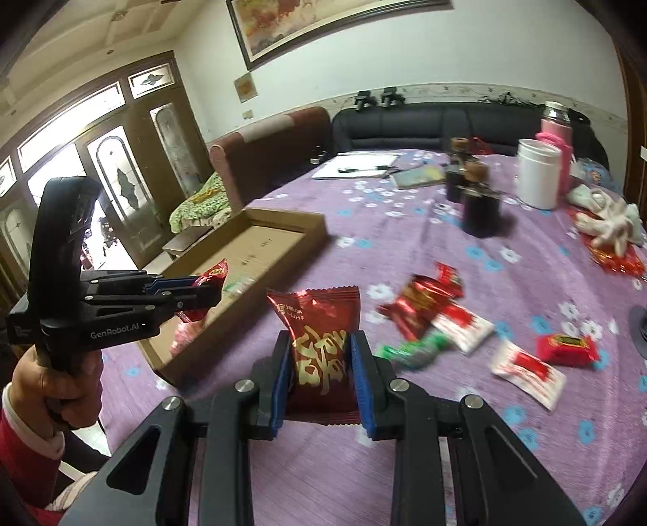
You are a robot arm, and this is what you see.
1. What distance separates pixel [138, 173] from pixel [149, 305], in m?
The estimated distance from pixel [149, 305] to pixel [138, 173] is 3.285 m.
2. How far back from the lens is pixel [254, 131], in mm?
From where the picture was taken, pixel [254, 131] is about 1327 mm away.
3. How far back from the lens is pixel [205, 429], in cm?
Pixel [205, 429] has a depth from the camera of 6.2 cm.
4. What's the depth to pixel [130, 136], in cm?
Pixel [130, 136] has a depth from the camera of 200.0 cm.
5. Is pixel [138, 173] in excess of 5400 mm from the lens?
Nope.
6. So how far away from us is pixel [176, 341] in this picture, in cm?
From the lens, pixel [176, 341] is about 24.9 cm away.
